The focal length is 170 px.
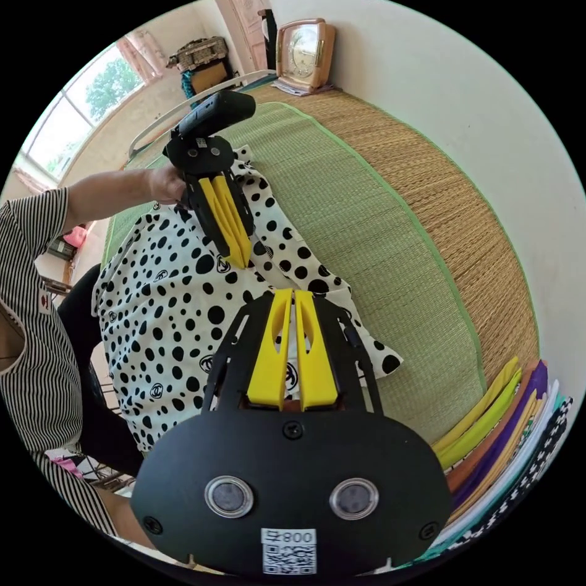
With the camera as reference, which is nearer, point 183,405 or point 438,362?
point 438,362

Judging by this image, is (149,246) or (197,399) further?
(149,246)

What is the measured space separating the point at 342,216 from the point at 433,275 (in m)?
0.153

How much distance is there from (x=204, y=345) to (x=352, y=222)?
10.58 inches

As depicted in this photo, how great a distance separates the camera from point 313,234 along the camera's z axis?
8.93 inches

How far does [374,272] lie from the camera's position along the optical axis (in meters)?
0.207

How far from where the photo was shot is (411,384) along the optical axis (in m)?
0.167

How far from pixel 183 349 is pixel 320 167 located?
0.367m

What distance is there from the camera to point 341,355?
74 millimetres

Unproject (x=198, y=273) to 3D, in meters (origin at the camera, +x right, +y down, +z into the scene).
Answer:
(-0.144, -0.030, 0.238)

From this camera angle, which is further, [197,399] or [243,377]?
[197,399]

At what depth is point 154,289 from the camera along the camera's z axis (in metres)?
0.246

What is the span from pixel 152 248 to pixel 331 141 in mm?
412

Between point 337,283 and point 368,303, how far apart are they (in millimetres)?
46

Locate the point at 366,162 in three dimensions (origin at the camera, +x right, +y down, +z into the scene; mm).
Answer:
(129, -232, 239)

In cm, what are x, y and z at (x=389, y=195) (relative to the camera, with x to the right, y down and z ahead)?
(15.1, -15.4, 22.2)

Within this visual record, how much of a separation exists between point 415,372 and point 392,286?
0.374ft

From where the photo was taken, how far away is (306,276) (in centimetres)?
21.3

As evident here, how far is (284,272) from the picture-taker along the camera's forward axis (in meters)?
0.220

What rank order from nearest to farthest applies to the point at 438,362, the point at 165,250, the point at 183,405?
the point at 438,362 → the point at 183,405 → the point at 165,250

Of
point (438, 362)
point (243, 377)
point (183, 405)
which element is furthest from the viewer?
point (183, 405)

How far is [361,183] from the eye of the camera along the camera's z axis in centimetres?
23.4

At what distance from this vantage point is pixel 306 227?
23.1 cm
